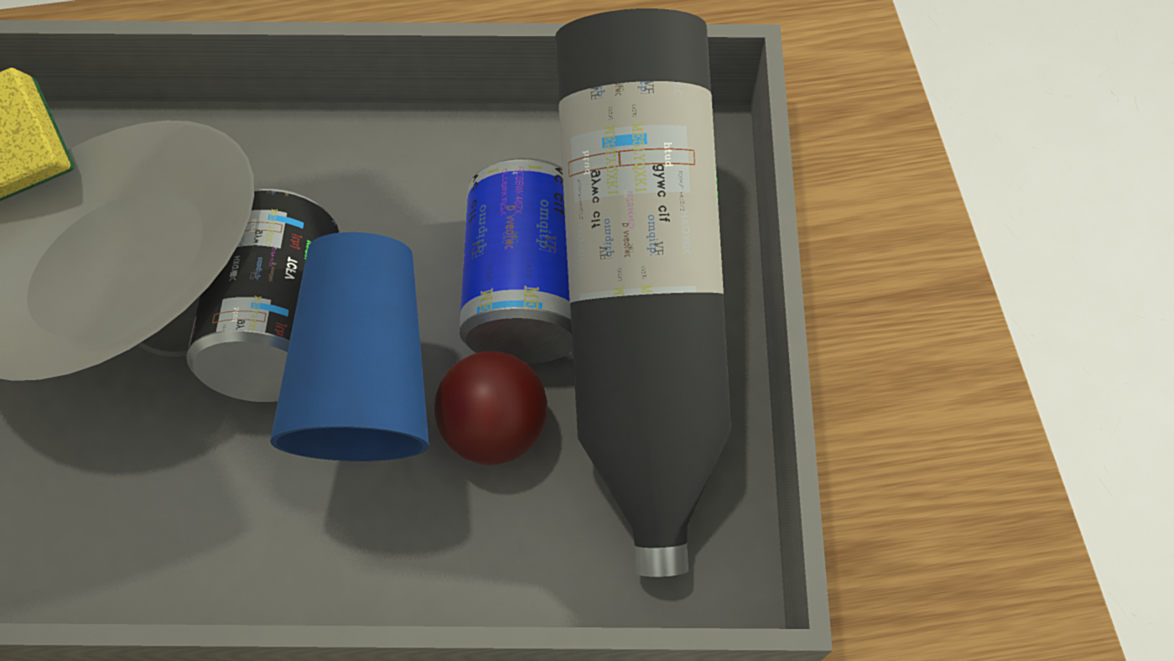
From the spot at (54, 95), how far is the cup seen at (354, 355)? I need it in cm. Just about 37.9 cm.
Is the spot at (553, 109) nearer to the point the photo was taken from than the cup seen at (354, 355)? No.
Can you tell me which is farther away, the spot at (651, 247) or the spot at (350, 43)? The spot at (350, 43) is further.
